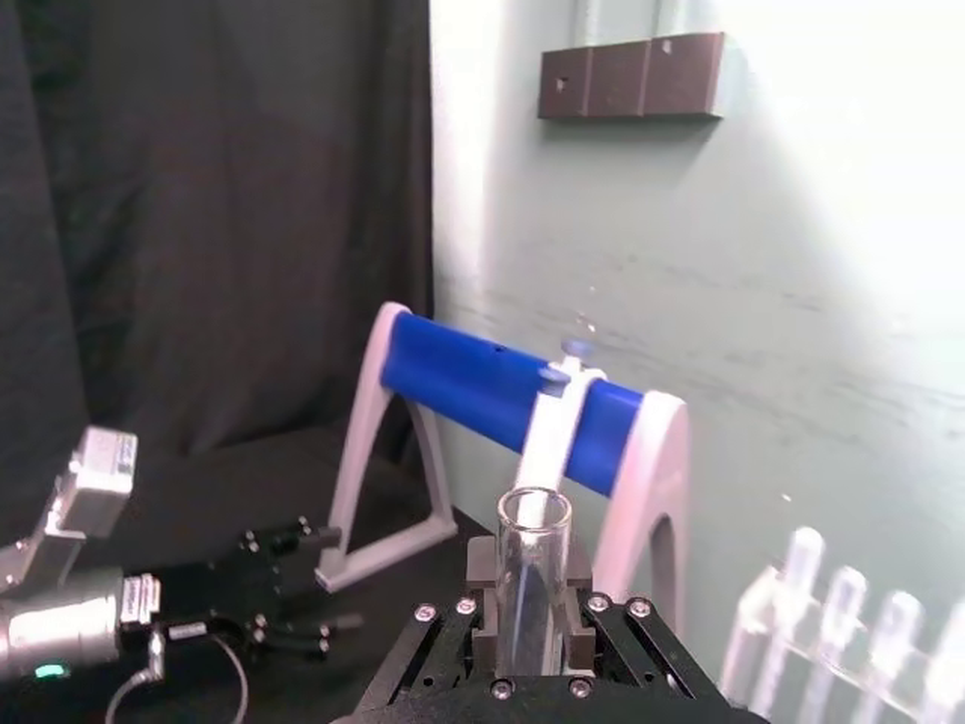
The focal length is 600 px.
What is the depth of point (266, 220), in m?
0.77
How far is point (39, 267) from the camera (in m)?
0.63
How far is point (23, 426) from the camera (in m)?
0.67
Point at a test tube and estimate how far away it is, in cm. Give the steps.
Pixel: (531, 551)
Edge pixels: (496, 581), (566, 582)
Span in the image = sqrt((566 - 496)^2 + (582 - 581)^2) = 70 px
Actual span ≈ 1.6 cm
Distance = focal length * actual span / span in the image = 600 * 1.6 / 70 = 13.7 cm
